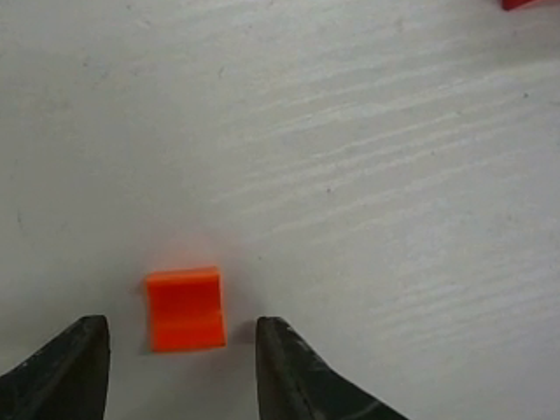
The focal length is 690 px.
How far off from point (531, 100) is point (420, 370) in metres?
0.065

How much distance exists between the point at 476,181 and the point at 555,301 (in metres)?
0.034

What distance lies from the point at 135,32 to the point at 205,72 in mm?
17

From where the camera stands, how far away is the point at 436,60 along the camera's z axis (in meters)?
0.153

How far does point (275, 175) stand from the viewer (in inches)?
5.95

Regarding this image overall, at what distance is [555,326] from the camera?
16.3 centimetres

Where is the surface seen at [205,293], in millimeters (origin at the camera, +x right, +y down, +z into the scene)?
(-16, 18, 148)

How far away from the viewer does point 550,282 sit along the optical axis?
0.162m

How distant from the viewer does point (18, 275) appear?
0.146m

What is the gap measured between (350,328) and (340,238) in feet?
0.068

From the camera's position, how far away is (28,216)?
0.145m

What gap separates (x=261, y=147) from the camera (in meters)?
0.150

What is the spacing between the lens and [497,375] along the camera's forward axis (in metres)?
0.163

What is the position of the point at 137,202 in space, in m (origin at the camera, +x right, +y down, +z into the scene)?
(-0.031, -0.002, 0.148)

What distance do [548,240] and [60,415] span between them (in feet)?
0.379

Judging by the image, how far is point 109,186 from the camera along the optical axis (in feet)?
0.481

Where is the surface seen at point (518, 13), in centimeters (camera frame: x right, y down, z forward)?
(5.1, -4.2, 15.5)

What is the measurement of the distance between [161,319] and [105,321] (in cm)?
1.2
